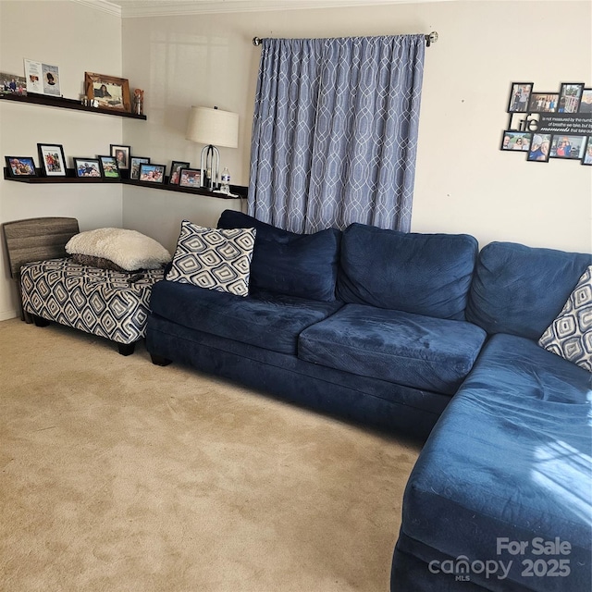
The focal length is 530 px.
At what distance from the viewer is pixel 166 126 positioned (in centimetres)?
417

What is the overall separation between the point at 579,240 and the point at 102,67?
3.60m

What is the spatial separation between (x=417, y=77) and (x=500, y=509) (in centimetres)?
249

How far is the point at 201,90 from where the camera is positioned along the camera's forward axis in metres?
3.95

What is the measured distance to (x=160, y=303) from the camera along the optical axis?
3154 millimetres

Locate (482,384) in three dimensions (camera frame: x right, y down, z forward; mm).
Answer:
(762, 361, 2164)

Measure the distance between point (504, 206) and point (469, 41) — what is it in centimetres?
96

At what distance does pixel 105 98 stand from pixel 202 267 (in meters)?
1.84

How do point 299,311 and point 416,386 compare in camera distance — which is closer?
point 416,386

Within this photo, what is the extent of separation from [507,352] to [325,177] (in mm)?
1618

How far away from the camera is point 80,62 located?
3.92 m

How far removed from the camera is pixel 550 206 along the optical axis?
2957mm

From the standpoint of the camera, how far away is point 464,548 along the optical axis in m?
1.46

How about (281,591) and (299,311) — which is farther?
(299,311)

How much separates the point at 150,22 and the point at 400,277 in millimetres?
2820

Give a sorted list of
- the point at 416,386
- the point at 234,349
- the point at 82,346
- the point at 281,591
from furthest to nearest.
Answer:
the point at 82,346
the point at 234,349
the point at 416,386
the point at 281,591

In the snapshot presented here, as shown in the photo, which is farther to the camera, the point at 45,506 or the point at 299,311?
the point at 299,311

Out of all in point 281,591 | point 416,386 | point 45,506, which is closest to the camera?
point 281,591

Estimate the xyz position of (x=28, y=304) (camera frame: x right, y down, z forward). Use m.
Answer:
(-1.86, 0.06, 3.67)

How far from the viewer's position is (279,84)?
11.5 feet

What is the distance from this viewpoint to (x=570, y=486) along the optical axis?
1524 millimetres

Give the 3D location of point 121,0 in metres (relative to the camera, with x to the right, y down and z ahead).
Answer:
(-1.28, -2.18, 3.90)

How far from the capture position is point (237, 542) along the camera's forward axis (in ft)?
6.13
